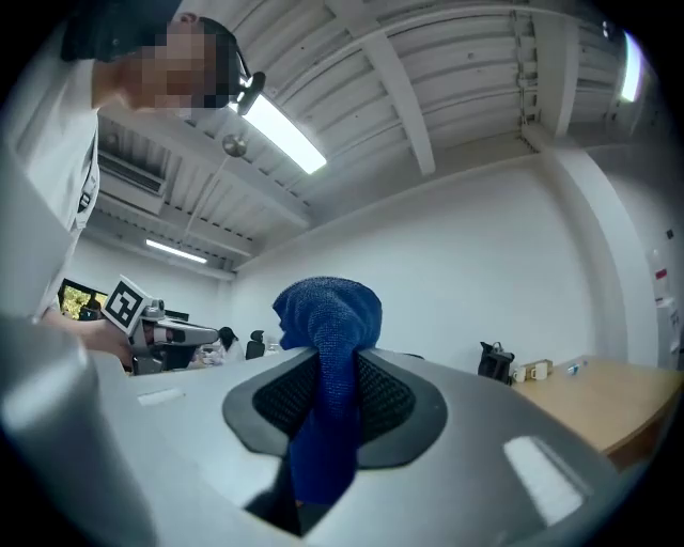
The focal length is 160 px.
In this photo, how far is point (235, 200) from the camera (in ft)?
6.124

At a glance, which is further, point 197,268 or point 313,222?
point 197,268

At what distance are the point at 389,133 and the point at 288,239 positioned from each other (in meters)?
1.810

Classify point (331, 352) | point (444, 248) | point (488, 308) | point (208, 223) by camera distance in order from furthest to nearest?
point (208, 223), point (444, 248), point (488, 308), point (331, 352)

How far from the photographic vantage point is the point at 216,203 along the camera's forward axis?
184.9 cm

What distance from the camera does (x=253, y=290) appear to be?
2674 millimetres

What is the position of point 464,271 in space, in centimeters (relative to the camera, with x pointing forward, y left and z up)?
(105.0, -92.2, -2.1)

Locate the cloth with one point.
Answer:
[329,354]

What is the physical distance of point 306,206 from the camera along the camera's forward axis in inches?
79.72

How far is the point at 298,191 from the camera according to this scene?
1.836 m

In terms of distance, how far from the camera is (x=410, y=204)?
143.5cm

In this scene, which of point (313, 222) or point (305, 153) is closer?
point (305, 153)

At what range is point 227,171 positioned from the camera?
1165mm

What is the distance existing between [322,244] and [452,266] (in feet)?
4.712

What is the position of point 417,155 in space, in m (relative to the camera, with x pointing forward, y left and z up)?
(1.141, -0.643, 0.974)

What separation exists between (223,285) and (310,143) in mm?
3814

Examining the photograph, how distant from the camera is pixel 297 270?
6.954ft

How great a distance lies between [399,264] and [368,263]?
30.7 cm
